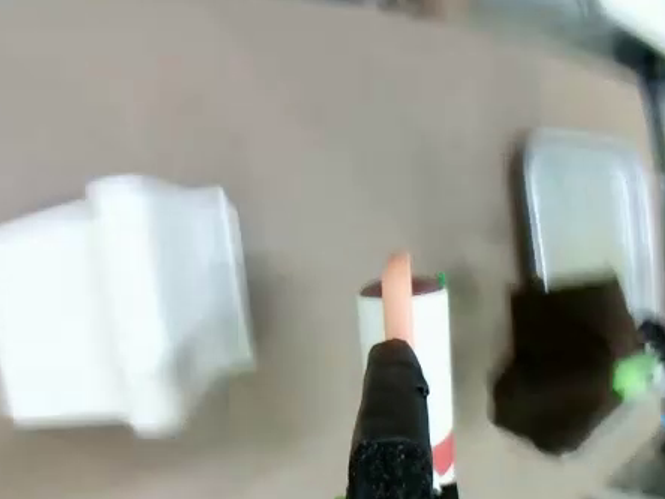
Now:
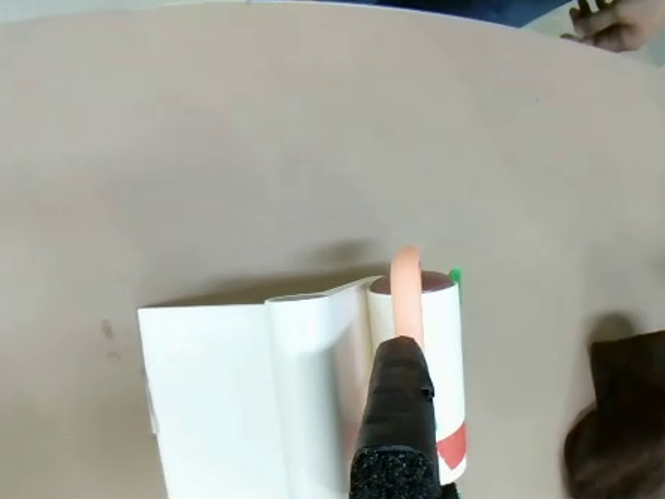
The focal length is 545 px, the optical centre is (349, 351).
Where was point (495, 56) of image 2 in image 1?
[299, 7]
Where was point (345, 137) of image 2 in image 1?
[166, 78]
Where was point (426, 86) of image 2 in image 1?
[237, 34]
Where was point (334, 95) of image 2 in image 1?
[156, 44]
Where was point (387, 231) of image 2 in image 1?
[206, 158]
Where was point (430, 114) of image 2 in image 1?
[241, 57]
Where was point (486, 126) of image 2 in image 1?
[292, 66]
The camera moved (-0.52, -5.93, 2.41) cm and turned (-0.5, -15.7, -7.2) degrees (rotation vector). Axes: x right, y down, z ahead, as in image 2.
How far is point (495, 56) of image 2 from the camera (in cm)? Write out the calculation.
In image 1: (299, 7)
Lens distortion: too large to triangulate
Depth ≈ 30.5 cm
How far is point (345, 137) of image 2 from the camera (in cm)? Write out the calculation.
In image 1: (166, 78)
Lens distortion: too large to triangulate
Depth ≈ 28.0 cm
